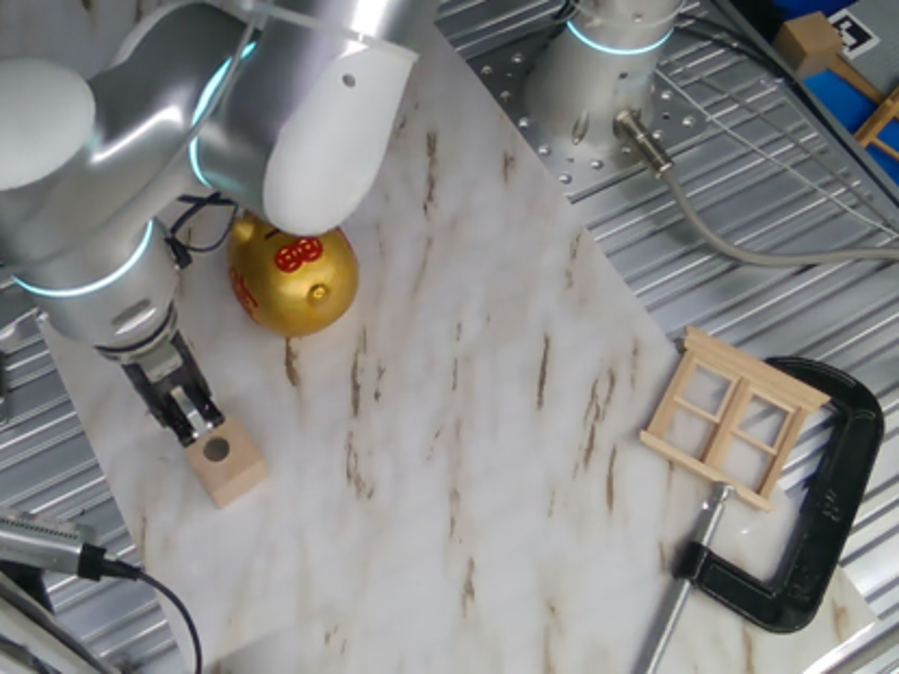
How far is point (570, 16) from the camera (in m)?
1.084
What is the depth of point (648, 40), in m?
1.064
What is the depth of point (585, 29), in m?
1.071
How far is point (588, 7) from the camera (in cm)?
104.8
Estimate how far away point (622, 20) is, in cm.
103.5
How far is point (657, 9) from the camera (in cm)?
102.2
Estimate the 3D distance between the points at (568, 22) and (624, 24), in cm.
7.3
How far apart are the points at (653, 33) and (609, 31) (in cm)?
4.7
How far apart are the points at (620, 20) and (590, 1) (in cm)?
3.7
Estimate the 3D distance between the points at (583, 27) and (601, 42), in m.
0.025
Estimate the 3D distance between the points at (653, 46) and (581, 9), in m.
0.091
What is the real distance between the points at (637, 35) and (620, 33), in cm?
1.9
